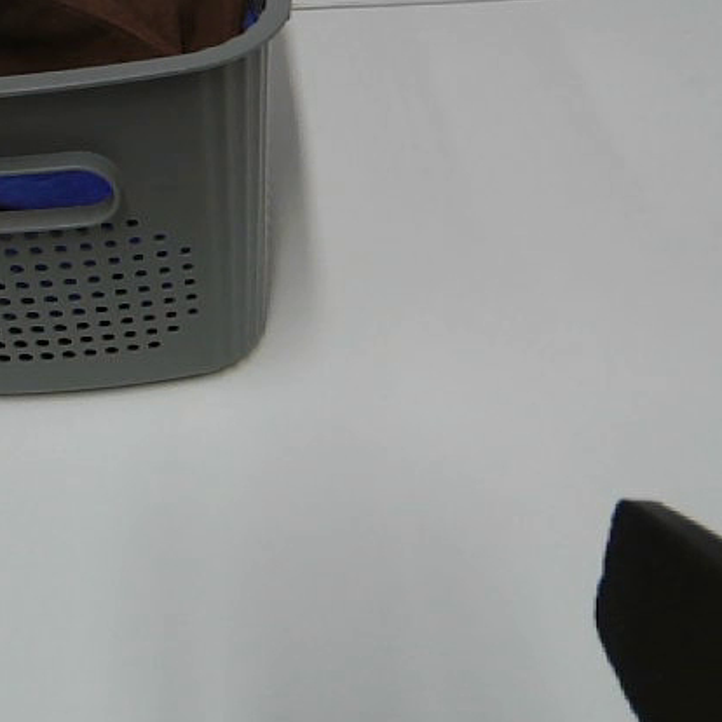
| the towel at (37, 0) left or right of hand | Left. |
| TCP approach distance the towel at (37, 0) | 387 mm. |
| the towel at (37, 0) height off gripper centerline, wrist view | 77 mm up. |
